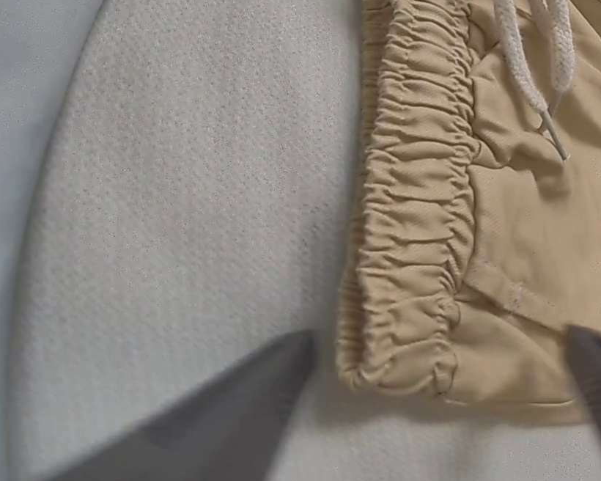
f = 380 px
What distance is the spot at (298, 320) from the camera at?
It's 8.9 cm away.

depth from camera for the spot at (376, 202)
Maybe 8.9 cm.

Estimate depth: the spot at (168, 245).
Estimated at 7.9 cm.

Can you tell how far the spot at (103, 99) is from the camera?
7.4 cm from the camera.

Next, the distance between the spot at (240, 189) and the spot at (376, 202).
Approximately 3.1 cm.

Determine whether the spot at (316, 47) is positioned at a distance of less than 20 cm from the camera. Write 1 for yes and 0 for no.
1

